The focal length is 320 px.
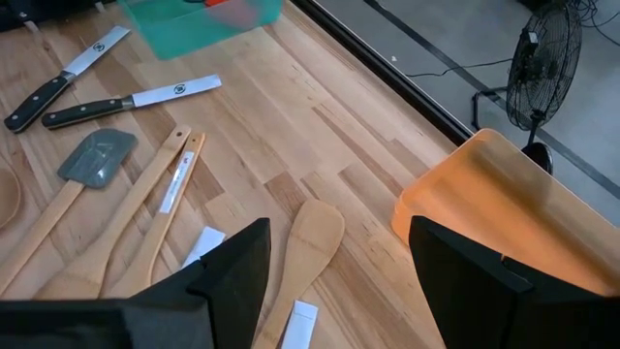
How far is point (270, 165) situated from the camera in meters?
0.429

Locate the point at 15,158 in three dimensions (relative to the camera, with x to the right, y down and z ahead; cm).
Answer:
(-38.1, -2.0, 39.3)

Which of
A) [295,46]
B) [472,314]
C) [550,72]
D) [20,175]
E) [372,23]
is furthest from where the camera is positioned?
[372,23]

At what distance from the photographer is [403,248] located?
389 mm

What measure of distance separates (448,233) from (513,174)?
0.398 metres

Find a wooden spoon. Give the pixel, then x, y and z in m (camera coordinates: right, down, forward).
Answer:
(312, 241), at (-0.005, 0.082, 0.380)

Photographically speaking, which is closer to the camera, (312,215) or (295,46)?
(312,215)

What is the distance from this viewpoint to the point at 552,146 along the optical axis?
165.2 cm

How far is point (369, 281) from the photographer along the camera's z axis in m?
0.364

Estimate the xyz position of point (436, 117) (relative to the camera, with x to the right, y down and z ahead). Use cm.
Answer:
(18.8, -8.8, 49.0)

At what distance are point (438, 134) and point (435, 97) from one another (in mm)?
1400

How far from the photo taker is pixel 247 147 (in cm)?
43.9

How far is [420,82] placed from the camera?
180.0 cm

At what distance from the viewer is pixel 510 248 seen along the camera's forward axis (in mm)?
402

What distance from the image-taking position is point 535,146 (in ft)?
1.419

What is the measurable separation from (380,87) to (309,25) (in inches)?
7.55

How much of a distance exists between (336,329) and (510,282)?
12.19 inches

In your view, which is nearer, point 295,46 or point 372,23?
point 295,46
